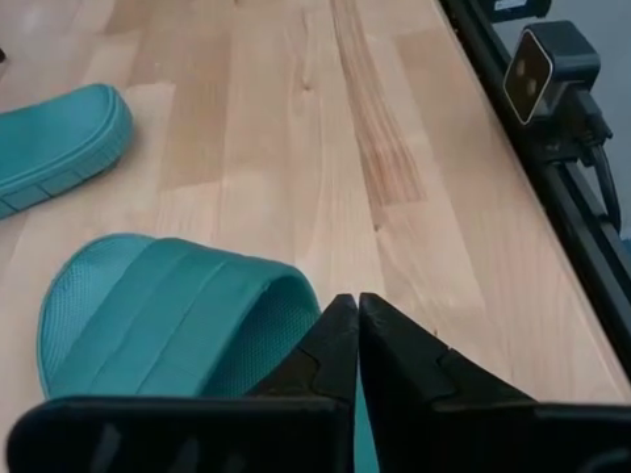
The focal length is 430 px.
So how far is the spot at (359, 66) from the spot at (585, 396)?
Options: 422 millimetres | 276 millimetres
276 millimetres
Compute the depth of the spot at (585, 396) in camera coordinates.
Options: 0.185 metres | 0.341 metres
0.185 metres
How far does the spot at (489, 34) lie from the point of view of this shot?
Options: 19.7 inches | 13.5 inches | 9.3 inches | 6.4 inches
13.5 inches
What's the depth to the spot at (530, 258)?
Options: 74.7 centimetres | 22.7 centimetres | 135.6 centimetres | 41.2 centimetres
22.7 centimetres
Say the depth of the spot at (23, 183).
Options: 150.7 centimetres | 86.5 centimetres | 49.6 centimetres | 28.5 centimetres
28.5 centimetres
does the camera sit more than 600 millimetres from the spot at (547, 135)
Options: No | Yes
No
